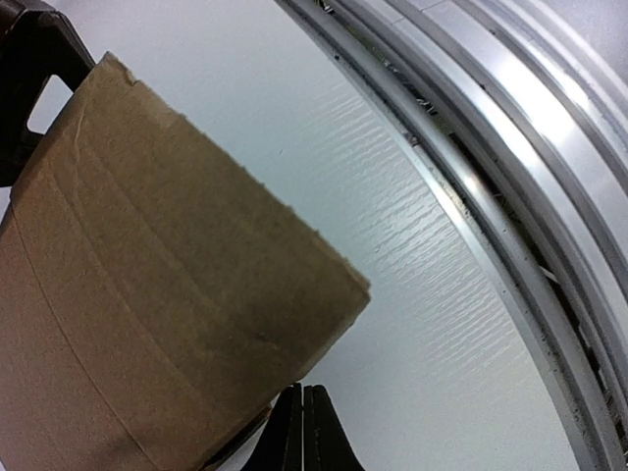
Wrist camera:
(1) Estimate the distance from the camera to the box located at <148, 295>. Give it in centimeters.
Solution: 7 cm.
(2) Camera distance of the spot at pixel <467, 116> (centimeters)?
Solution: 12 cm.
(3) Quick one: the spot at pixel <47, 360> nearer the lens than the spot at pixel <549, 140>? Reply YES or NO.
Solution: YES.
(4) Which one's nearer, the spot at pixel <488, 458> or the spot at pixel <255, 120>?
Solution: The spot at pixel <488, 458>.
